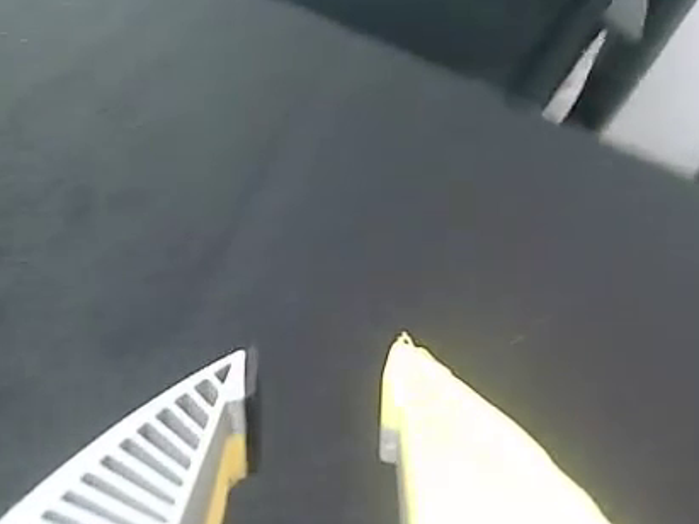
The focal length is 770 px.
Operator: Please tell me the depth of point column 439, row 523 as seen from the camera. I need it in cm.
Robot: 8.8 centimetres
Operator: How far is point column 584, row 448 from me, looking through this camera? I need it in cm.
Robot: 30.3 centimetres
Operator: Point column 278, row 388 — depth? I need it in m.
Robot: 0.265 metres
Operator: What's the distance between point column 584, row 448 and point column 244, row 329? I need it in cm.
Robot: 13.7 centimetres
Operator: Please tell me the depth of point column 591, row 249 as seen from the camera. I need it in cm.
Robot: 39.5 centimetres
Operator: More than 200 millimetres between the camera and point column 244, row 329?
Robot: yes
